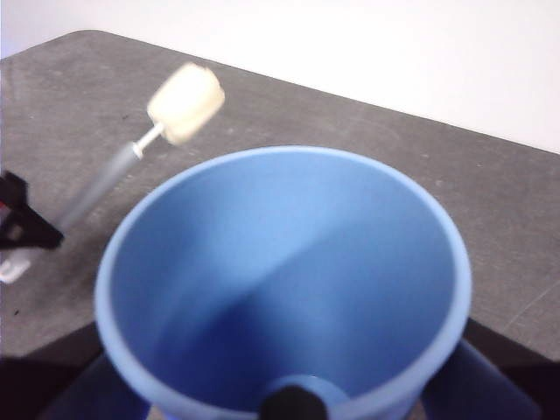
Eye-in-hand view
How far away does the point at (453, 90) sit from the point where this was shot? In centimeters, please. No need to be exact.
70

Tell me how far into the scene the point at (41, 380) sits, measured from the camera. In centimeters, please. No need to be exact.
6

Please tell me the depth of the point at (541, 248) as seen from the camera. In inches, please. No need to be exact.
20

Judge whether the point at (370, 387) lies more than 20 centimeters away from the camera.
No.

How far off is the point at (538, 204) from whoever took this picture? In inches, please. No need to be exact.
23

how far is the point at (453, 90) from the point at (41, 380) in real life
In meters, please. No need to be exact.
0.75

